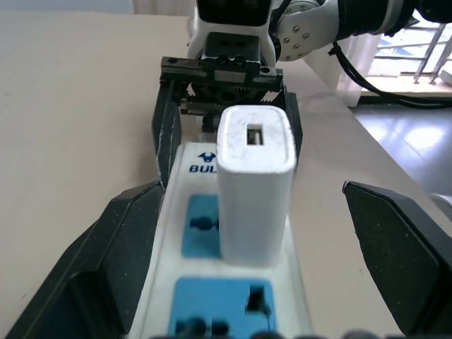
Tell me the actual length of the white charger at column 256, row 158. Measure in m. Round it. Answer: ~0.06 m
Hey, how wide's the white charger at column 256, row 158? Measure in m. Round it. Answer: ~0.02 m
